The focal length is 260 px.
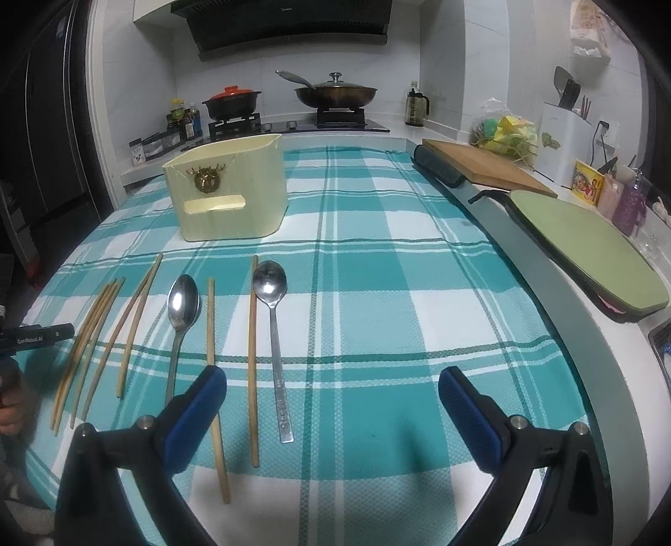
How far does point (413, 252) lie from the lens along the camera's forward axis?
30.6 cm

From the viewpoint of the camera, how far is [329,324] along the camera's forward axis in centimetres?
22.7

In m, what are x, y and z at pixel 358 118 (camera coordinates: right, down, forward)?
(0.101, -0.642, 0.805)

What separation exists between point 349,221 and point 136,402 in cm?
34.4

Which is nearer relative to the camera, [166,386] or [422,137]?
[166,386]

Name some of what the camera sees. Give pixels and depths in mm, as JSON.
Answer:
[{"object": "cream box", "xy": [229, 189], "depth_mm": 289}, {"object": "single chopstick", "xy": [212, 357], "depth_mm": 198}, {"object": "smaller spoon", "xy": [273, 332], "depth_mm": 222}, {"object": "large spoon", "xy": [180, 319], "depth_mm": 221}, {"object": "teal-and-white checked cloth", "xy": [377, 294], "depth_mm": 254}]

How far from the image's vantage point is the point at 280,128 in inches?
31.20

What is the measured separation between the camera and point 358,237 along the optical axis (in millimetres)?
332

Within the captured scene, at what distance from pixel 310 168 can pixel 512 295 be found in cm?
50.9

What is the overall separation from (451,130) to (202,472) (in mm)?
1071

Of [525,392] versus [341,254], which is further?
[341,254]

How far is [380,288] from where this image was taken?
0.26 m

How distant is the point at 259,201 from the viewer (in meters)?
0.31

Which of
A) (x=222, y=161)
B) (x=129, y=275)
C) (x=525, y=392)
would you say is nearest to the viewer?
(x=525, y=392)

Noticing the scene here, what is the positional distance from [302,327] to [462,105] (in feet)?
2.98

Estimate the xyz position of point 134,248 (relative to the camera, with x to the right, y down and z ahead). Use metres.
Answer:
(-0.338, -0.073, 0.344)

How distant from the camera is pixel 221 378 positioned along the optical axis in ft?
0.34

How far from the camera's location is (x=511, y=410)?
151 millimetres
